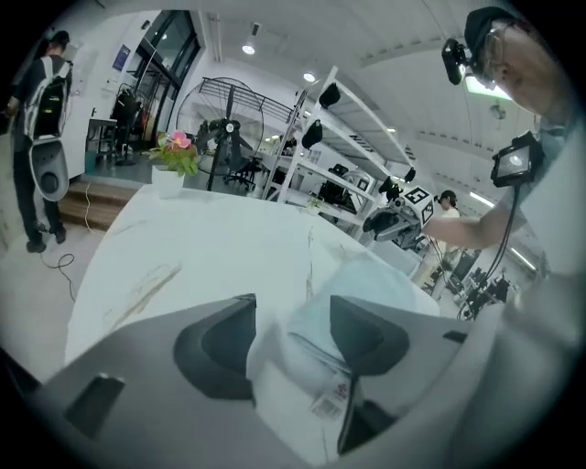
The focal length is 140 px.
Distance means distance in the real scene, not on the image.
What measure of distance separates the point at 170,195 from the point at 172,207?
5.3 centimetres

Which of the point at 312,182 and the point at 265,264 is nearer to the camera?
the point at 265,264

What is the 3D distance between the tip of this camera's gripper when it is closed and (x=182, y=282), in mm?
140

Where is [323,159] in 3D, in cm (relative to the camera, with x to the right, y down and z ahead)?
(133.4, -306.4, 547.2)

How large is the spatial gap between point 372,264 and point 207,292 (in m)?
0.43

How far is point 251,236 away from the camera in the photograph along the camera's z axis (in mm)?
284

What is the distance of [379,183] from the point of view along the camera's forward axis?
236.9 cm

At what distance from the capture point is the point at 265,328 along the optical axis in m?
0.13

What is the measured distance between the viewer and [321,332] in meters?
0.15

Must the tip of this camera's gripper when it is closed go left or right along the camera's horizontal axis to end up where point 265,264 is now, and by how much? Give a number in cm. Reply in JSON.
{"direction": "left", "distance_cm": 5.4}

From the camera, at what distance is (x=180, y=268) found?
146 mm

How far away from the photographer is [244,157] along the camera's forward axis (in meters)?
1.18

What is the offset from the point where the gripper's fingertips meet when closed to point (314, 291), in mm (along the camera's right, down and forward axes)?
(27, 44, 100)

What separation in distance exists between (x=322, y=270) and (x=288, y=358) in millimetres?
183

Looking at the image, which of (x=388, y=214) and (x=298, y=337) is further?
(x=388, y=214)

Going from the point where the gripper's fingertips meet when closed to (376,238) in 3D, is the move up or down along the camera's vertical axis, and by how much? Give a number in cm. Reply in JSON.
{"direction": "up", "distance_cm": 3.5}

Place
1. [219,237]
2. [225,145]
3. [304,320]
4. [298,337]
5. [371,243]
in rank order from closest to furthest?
[298,337]
[304,320]
[219,237]
[225,145]
[371,243]

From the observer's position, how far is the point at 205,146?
0.86 m

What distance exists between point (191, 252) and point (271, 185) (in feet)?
5.57

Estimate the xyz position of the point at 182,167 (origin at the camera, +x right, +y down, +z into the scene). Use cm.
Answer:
(-25.4, -14.8, 25.3)

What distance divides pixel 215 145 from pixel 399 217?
129.1 centimetres

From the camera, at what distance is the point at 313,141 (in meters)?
1.07

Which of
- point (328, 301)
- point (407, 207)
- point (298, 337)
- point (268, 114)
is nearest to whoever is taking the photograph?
point (298, 337)

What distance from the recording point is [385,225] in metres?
0.35

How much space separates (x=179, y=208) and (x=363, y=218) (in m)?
2.90

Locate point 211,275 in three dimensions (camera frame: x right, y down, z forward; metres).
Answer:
(-0.107, 0.058, 0.161)

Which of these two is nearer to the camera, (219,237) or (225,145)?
(219,237)
